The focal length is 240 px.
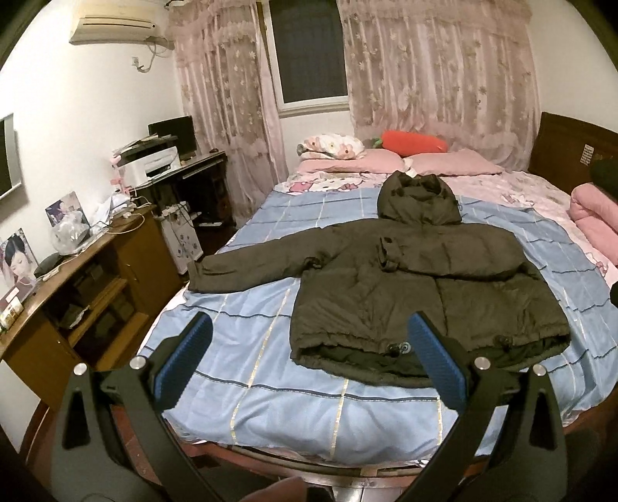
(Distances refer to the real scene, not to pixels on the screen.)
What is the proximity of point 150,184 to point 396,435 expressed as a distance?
1.535m

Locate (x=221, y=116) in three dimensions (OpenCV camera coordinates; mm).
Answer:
(-753, -1119, 1728)

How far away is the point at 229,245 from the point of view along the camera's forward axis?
0.795 m

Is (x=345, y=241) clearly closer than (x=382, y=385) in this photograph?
No

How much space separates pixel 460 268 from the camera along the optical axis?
0.462m

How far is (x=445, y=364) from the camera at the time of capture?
6.9cm

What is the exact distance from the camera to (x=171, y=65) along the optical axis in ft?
4.688

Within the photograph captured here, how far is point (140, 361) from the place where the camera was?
62 millimetres

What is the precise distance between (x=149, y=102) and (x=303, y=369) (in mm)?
2176

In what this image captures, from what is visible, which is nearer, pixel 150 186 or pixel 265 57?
pixel 150 186

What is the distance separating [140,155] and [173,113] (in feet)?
2.810

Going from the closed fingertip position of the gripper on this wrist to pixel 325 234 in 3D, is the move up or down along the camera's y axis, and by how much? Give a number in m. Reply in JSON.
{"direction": "up", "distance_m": 0.066}

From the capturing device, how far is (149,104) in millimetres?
1378

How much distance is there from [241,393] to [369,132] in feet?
5.726

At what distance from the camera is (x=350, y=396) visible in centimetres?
31.5

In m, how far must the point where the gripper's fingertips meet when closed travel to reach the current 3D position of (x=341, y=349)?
0.267

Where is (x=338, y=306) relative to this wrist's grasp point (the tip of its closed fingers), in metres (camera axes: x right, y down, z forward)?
(0.054, 0.078, 0.300)

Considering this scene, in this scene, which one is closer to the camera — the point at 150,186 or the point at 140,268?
the point at 140,268

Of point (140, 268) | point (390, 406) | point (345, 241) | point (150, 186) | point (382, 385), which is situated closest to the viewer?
point (390, 406)

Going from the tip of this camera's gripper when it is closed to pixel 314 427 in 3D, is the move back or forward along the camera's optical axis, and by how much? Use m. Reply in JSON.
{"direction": "forward", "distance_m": 0.148}

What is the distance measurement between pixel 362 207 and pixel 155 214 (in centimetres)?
123.7

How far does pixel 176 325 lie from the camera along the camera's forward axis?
46.7cm

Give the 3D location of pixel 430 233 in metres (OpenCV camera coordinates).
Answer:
(0.351, -0.035, 0.628)

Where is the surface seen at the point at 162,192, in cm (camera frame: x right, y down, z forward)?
(-97.5, -35.6, 133.7)

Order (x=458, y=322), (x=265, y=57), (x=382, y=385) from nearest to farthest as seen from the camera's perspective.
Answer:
(x=382, y=385)
(x=458, y=322)
(x=265, y=57)

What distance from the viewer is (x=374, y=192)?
1.013 m

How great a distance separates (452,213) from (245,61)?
1.800 m
